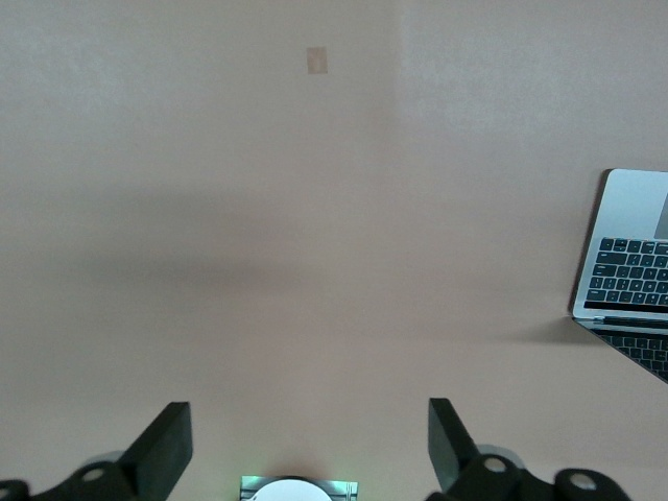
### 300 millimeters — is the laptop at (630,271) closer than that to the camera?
no

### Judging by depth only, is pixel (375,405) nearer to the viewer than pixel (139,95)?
no

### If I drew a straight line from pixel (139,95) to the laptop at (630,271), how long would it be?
689 millimeters

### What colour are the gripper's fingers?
Black

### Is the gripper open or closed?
The gripper is open, with its two fingers wide apart.

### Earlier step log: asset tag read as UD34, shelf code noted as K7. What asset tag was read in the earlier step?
UD34

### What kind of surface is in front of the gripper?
It is a smooth, plain, pale beige-grey surface.

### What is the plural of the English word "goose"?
Geese

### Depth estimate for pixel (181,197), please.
532 millimeters

